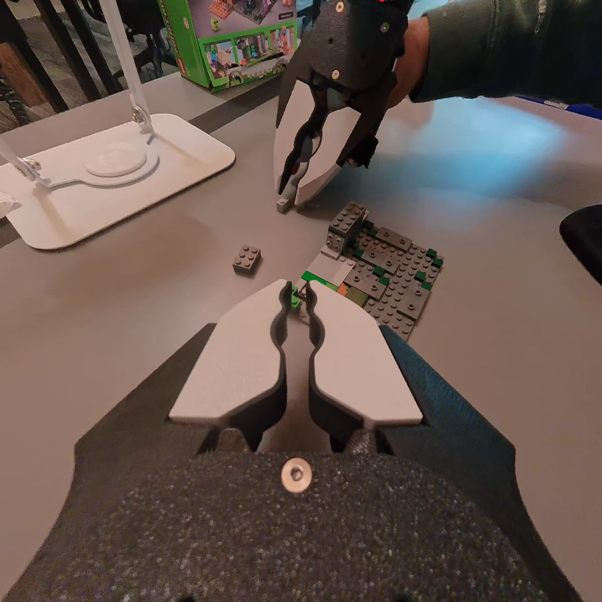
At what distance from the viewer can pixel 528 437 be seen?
0.161 meters

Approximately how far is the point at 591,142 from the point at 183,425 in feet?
1.975

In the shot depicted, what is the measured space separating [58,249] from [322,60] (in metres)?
0.277

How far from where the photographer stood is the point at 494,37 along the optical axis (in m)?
0.214

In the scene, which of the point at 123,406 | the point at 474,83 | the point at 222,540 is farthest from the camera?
the point at 474,83

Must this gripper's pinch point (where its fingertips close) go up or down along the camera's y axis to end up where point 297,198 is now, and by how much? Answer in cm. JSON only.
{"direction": "up", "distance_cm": 9.3}

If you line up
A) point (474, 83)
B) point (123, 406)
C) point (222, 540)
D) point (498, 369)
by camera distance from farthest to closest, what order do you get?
point (474, 83), point (498, 369), point (123, 406), point (222, 540)

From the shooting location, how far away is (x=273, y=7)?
39.1cm

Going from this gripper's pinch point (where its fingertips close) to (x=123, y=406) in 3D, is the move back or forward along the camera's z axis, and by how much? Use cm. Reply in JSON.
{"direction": "back", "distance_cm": 7.9}

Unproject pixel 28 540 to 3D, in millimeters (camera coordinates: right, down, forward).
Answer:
(-137, 120, 127)

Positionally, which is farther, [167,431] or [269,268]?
[269,268]

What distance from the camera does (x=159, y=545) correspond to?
0.040 metres

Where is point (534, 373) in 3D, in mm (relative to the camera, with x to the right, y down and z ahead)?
(170, 53, 183)

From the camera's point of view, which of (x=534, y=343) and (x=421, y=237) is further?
(x=421, y=237)

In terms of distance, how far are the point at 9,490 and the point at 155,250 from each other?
176 mm

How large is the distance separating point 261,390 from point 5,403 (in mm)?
200

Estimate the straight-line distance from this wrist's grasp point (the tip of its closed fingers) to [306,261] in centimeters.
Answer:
9.1

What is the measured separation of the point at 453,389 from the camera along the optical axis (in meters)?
0.071

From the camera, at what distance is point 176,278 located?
0.704 ft

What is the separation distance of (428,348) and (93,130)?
1.538ft

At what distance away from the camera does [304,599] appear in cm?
3.6

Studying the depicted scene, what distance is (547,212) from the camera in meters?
0.279

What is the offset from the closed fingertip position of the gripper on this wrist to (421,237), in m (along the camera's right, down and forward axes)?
(0.122, -0.054, 0.108)

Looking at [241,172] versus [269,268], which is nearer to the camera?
[269,268]

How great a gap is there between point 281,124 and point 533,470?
319 millimetres

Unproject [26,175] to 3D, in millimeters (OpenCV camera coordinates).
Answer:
(-267, -122, 246)

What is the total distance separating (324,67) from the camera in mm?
205
